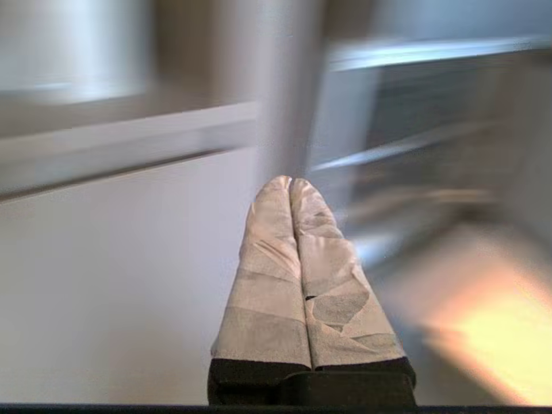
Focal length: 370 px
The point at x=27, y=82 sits 10.9 in from the camera.
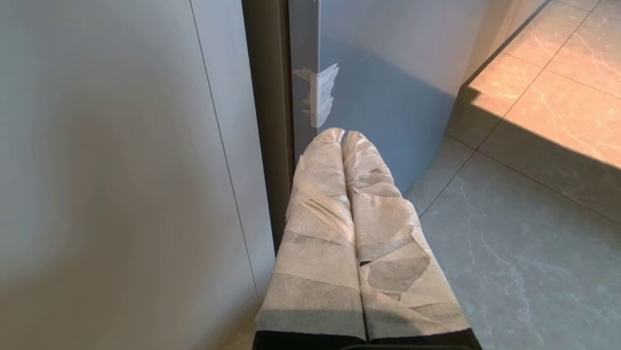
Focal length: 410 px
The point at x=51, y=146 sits 14.6 in from the camera.
